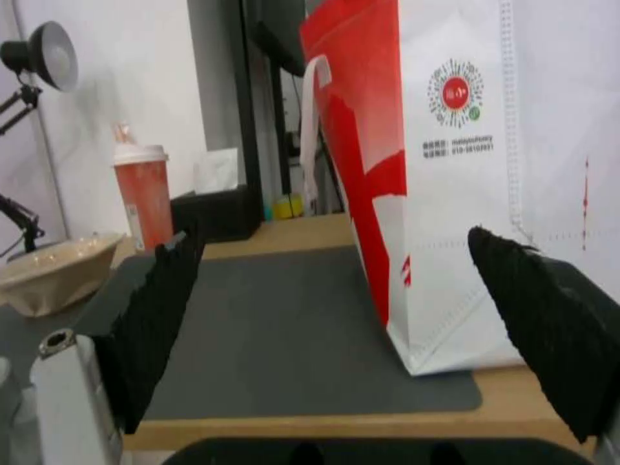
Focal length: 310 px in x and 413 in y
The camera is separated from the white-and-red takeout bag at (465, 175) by 27.4cm.
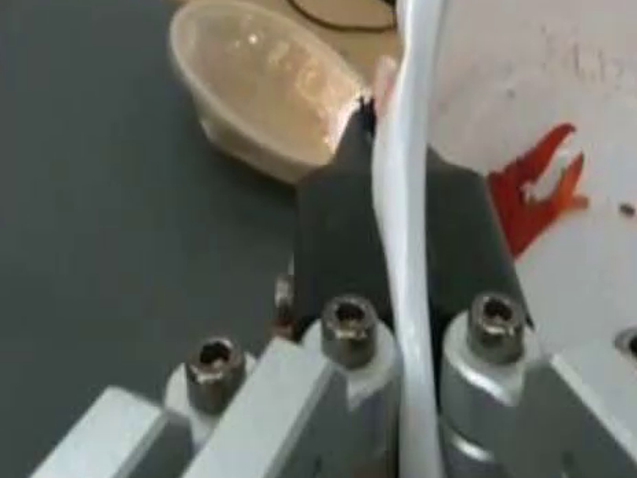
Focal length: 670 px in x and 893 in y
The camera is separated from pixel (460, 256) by 10.8cm.
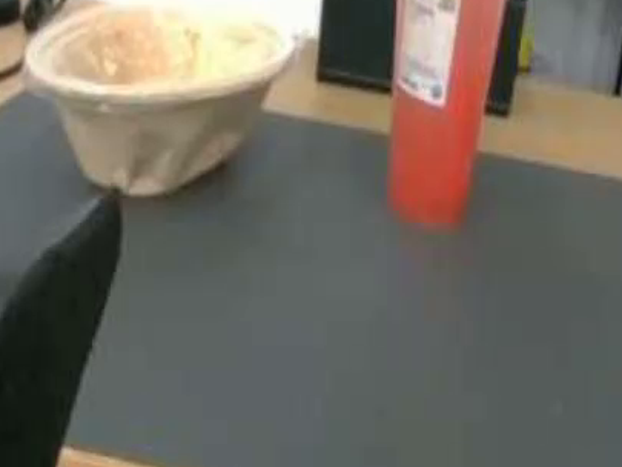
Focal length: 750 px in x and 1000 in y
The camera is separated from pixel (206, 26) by 58.8cm.
